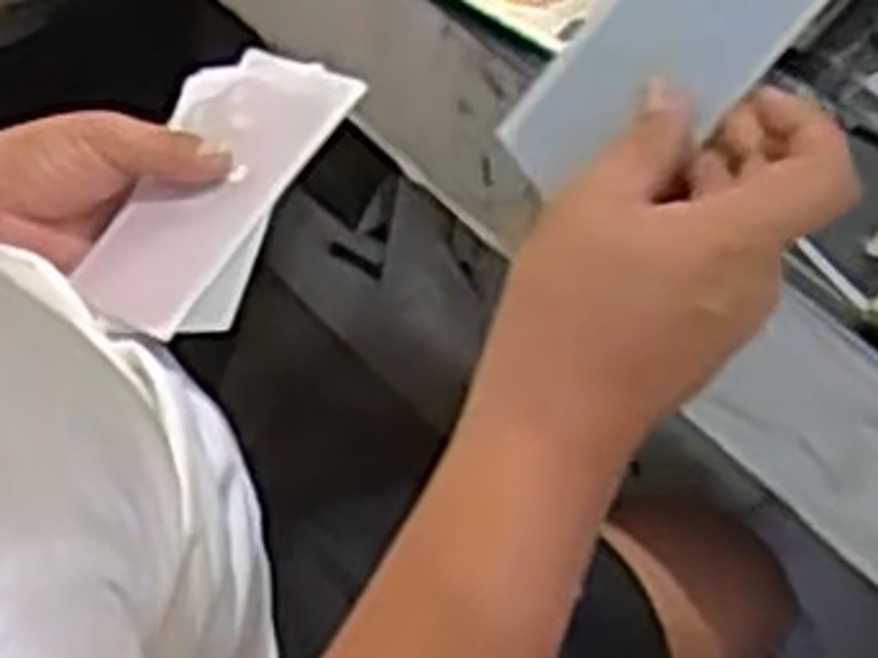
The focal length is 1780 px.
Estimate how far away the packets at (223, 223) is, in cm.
86.6
